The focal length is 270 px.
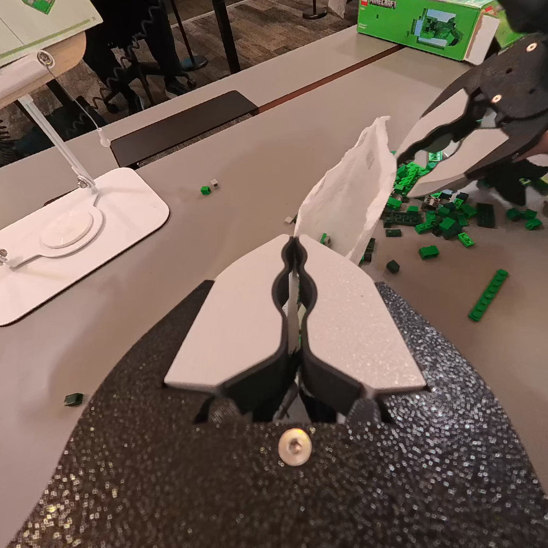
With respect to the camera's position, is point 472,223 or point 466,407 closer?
point 466,407

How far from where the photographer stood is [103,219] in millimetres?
380

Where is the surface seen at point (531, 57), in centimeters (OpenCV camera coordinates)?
(21.1, -17.7, 19.8)

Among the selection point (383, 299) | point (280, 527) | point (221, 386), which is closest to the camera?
point (280, 527)

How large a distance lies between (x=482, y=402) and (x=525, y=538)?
0.93 inches

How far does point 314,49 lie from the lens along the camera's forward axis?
0.567 m

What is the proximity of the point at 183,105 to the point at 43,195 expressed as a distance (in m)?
0.283

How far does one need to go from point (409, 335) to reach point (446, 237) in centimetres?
25.6

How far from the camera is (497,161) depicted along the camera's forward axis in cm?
21.5

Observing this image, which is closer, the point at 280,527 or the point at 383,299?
the point at 280,527

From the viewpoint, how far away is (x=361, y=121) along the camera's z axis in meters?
0.411

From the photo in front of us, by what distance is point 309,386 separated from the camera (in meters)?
0.078

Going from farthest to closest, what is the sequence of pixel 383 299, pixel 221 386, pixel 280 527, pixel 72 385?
1. pixel 72 385
2. pixel 383 299
3. pixel 221 386
4. pixel 280 527

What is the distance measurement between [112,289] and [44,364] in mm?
88

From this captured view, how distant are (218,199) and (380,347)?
33.8 centimetres

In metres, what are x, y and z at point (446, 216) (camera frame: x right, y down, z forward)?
(0.195, -0.065, 0.291)

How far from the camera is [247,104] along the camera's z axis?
489mm

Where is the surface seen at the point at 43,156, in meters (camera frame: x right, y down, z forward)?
(-0.399, -0.206, 0.494)

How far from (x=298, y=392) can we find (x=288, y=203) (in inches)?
8.65

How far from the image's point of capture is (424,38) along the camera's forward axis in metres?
0.477

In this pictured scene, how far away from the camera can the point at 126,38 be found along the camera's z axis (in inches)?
49.51

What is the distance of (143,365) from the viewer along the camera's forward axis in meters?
0.072
